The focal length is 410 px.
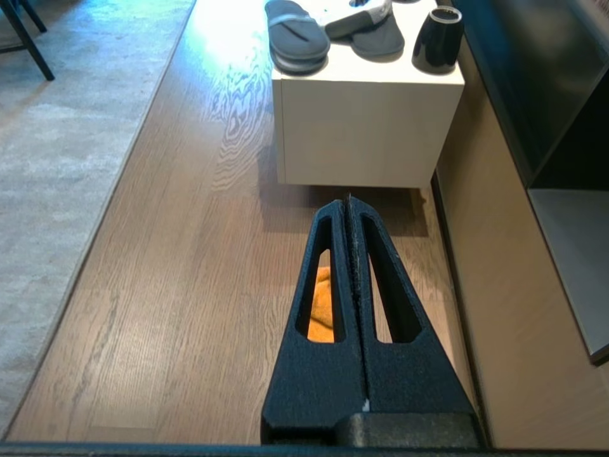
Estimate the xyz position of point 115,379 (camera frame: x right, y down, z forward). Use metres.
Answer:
(-0.393, 0.313, 0.839)

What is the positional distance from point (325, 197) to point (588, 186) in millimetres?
656

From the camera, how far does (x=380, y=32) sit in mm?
848

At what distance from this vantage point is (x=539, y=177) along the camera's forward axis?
2.084ft

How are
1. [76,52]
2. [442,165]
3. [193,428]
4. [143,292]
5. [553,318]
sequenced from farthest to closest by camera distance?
[76,52] → [442,165] → [143,292] → [193,428] → [553,318]

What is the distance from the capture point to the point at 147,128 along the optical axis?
1.310 meters

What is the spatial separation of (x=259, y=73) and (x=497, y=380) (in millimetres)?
1272

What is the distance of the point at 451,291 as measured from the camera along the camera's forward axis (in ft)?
3.201

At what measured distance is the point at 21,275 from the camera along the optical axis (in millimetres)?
976

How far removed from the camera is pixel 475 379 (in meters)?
0.830

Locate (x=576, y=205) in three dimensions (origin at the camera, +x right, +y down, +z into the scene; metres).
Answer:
(0.424, -0.036, 0.624)

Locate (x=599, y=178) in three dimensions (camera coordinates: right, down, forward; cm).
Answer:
(47.0, -8.0, 63.3)

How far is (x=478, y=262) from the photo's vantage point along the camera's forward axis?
32.84 inches

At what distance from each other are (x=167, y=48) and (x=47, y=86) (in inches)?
17.84

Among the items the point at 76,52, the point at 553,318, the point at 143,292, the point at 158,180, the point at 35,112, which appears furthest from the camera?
the point at 76,52

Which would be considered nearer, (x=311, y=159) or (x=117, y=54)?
(x=311, y=159)

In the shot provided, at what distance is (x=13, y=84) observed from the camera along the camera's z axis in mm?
1441

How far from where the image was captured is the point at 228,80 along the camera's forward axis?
148.5cm

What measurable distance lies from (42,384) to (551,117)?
106.4cm

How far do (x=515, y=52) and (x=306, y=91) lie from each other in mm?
392

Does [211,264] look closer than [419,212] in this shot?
Yes

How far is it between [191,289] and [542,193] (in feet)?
2.479

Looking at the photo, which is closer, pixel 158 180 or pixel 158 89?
pixel 158 180
